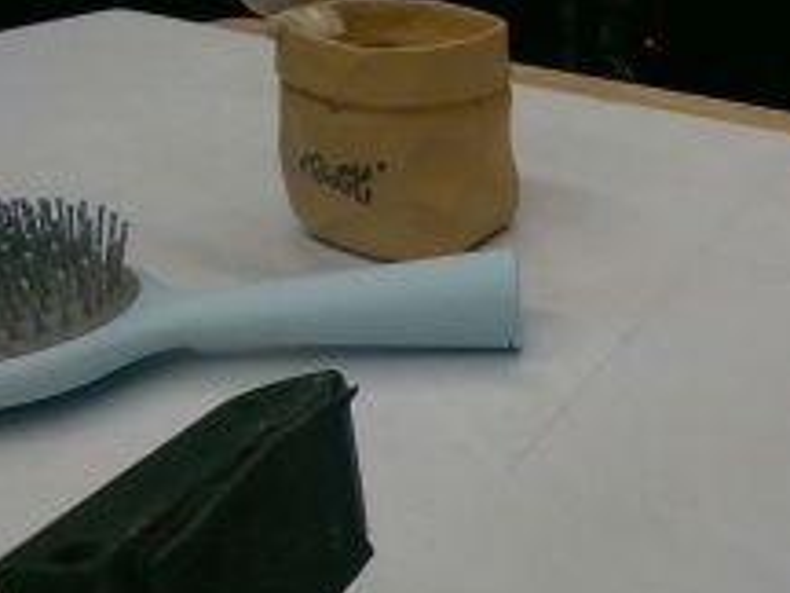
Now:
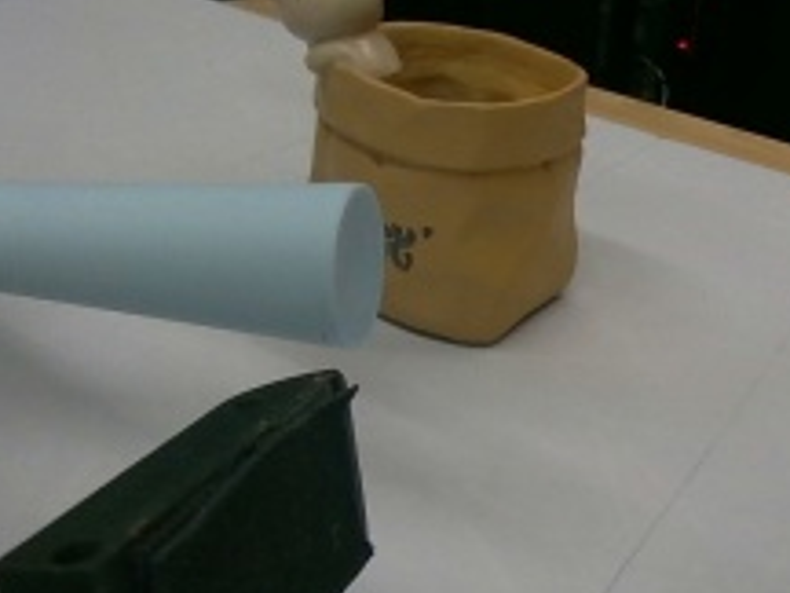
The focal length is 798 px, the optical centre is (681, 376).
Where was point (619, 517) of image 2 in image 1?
[558, 379]
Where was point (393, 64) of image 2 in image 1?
[339, 26]
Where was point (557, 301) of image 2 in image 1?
[506, 231]
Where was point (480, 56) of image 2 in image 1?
[418, 21]
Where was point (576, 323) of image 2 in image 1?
[522, 246]
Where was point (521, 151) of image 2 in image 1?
[452, 89]
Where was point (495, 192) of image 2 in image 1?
[435, 126]
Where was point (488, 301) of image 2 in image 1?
[440, 226]
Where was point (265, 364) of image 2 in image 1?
[254, 293]
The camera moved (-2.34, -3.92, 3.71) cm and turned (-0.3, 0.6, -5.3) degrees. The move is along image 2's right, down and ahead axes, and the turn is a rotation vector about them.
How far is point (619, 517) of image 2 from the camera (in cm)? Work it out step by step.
Same point in image 1: (558, 379)
Lens distortion: small
Without the rotation = (558, 379) rotated by (0.3, -0.6, 5.3) degrees = (550, 363)
Disparity in y = 363 - 517 = -154 px
Pixels from centre = 363 - 376 = -13 px
Depth = (focal length · move down - pixels from centre · move ahead) / disparity = (798 · (-3.92) - (-13) · 3.71) / (-154) = (-3128.16 - (-48.23)) / (-154) = -3079.93 / (-154) = 20.0 cm
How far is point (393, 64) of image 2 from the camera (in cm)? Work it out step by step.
Same point in image 1: (339, 26)
Lens distortion: small
Without the rotation = (339, 26) rotated by (0.3, -0.6, 5.3) degrees = (363, -11)
Disparity in y = -11 - 64 = -75 px
Pixels from centre = -11 - 376 = -387 px
Depth = (focal length · move down - pixels from centre · move ahead) / disparity = (798 · (-3.92) - (-387) · 3.71) / (-75) = (-3128.16 - (-1435.77)) / (-75) = -1692.39 / (-75) = 22.6 cm
